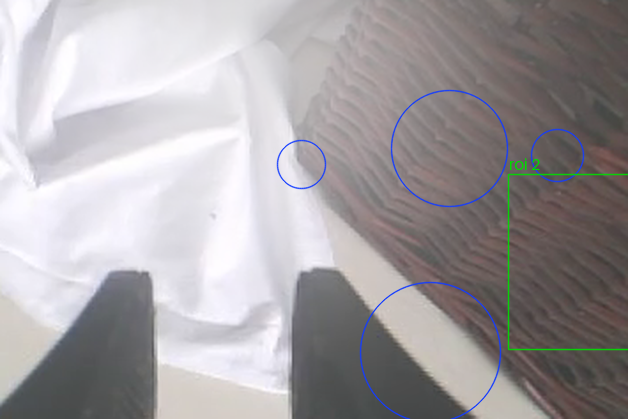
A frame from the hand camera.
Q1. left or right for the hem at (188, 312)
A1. I'm going with left.

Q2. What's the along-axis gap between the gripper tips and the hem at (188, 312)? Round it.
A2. Looks like 28 centimetres.

